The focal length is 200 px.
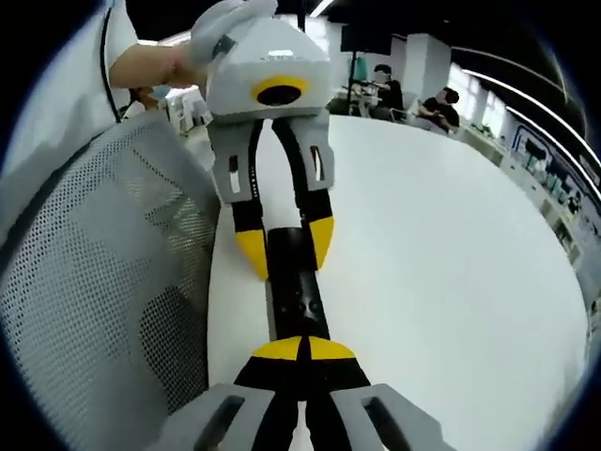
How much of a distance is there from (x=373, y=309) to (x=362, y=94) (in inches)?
93.03

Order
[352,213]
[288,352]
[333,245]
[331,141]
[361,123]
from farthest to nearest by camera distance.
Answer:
[361,123]
[331,141]
[352,213]
[333,245]
[288,352]

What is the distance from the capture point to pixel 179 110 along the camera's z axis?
8.152 ft

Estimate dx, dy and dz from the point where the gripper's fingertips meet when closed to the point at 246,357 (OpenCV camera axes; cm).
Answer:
(-5.5, 3.9, 0.5)

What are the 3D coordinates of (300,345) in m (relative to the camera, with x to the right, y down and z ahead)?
(0.000, 0.058, 0.097)

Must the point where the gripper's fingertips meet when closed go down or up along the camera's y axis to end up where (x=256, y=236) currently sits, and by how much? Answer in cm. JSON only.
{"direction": "up", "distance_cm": 5.7}

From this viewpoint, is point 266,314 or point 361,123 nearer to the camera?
point 266,314

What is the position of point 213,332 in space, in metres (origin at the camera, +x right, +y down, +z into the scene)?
(-0.075, 0.080, 0.144)

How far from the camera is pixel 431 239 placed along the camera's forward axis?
8.76 inches

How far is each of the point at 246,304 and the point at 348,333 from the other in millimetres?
92

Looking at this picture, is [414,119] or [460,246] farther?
[414,119]

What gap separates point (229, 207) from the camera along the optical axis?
0.250 m

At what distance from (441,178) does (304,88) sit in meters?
0.407

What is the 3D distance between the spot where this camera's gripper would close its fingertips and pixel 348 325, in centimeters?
4.3

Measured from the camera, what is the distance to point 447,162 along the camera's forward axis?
42.7cm

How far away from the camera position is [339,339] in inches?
5.74

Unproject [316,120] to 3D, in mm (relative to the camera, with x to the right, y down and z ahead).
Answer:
(12, -96, 140)

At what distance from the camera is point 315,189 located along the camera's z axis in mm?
162

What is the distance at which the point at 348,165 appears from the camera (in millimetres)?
336

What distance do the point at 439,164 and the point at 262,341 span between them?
1.782ft

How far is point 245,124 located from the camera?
129mm

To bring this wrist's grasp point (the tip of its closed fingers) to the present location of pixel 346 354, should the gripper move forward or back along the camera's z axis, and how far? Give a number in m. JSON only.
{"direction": "back", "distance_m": 0.046}

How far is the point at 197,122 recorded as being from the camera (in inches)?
125.77

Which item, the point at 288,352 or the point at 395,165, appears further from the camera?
the point at 395,165

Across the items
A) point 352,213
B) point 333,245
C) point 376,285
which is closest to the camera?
point 376,285

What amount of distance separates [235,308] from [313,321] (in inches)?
2.71

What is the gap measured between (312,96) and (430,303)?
209mm
